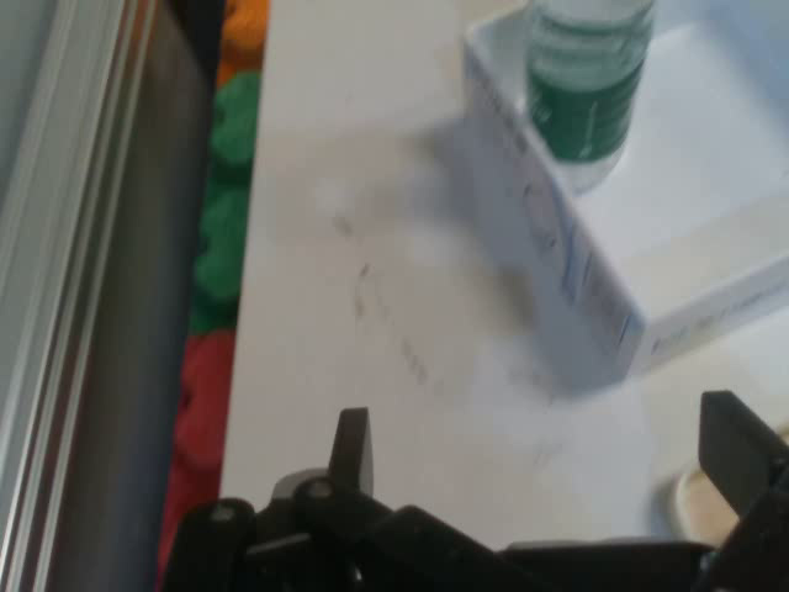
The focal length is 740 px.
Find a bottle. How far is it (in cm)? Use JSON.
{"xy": [587, 46], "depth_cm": 34.8}
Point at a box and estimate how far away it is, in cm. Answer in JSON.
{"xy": [670, 255], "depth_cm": 42.5}
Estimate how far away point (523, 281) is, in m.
0.431
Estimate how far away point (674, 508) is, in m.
0.353
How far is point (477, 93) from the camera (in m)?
0.440
